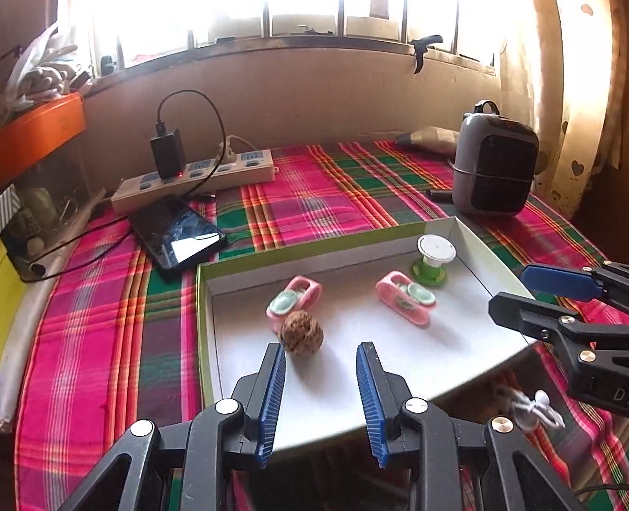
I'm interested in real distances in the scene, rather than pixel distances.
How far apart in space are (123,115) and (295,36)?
13.74 inches

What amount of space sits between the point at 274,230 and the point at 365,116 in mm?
383

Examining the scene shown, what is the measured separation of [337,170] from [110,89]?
0.461 metres

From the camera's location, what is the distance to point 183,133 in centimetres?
47.0

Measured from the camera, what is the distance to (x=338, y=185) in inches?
15.53

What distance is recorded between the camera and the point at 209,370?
0.158 metres

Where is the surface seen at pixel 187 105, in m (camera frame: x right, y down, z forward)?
(-0.234, -0.281, 0.444)

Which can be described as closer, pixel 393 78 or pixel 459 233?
pixel 459 233

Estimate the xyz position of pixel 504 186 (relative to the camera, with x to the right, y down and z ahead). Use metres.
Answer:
(0.234, -0.091, 0.295)

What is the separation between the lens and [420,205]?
35.2cm

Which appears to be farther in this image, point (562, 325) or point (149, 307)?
point (149, 307)

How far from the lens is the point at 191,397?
0.542 ft

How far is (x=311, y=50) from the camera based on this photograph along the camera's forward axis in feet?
1.457

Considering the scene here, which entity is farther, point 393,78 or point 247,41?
point 393,78

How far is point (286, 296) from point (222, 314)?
0.193 feet

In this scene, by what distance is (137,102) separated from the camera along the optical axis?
406mm

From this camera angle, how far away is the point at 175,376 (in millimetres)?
178

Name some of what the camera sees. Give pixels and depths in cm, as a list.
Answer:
- walnut (300, 334): 17.5 cm
- phone (177, 239): 28.7 cm
- pink clip (294, 300): 20.0 cm
- tray (206, 326): 18.3 cm
- power strip (194, 178): 37.6 cm
